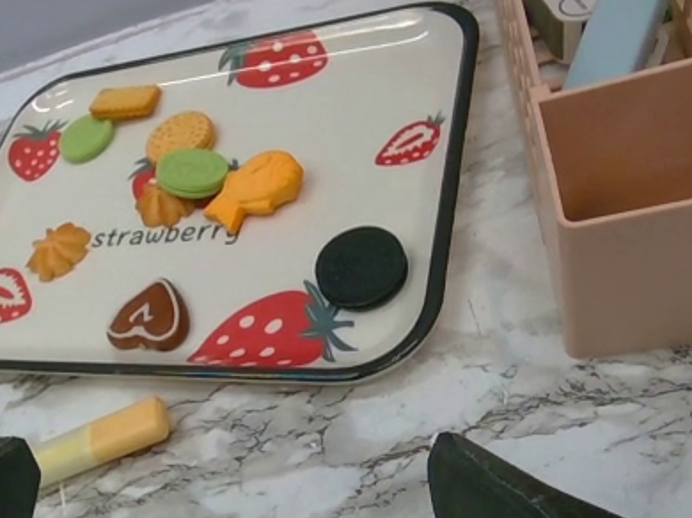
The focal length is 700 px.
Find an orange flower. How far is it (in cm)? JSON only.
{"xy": [59, 251], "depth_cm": 45.2}
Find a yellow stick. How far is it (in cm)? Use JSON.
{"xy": [100, 439], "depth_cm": 34.9}
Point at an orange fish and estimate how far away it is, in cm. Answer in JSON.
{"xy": [256, 187], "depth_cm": 39.6}
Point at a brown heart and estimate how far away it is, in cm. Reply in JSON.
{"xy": [148, 314], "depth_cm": 38.6}
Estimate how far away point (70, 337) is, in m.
0.415
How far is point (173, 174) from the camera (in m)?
0.424
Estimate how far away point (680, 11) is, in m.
0.338
